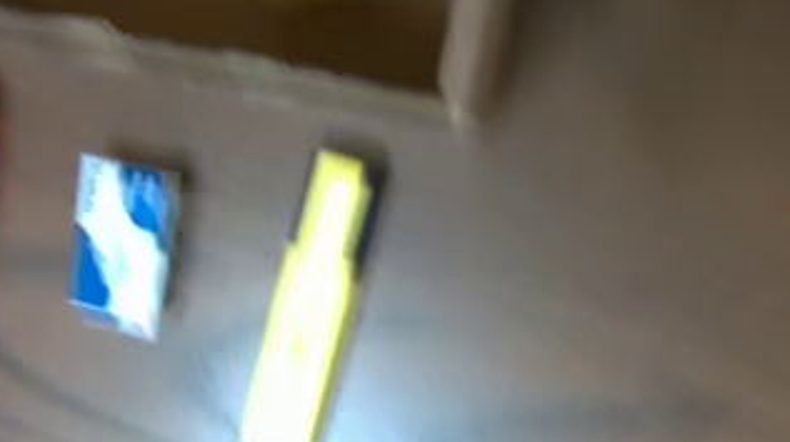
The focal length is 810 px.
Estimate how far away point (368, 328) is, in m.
0.290
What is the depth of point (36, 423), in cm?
30.3
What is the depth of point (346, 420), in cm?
29.7
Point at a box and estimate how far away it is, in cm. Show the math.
Position in the image: (128, 196)
Edge pixels: (114, 327), (132, 166)
Apparent size = sqrt((132 - 114)**2 + (327 - 166)**2) = 162 px
Actual size ~ 5.6 cm
Distance from the camera = focal length * actual size / apparent size = 810 * 5.6 / 162 = 28.0 cm
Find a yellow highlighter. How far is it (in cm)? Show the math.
Position in the image: (311, 310)
Edge pixels: (274, 303), (351, 323)
Apparent size = sqrt((351 - 274)**2 + (323 - 303)**2) = 80 px
Actual size ~ 2.7 cm
Distance from the camera = focal length * actual size / apparent size = 810 * 2.7 / 80 = 27.3 cm
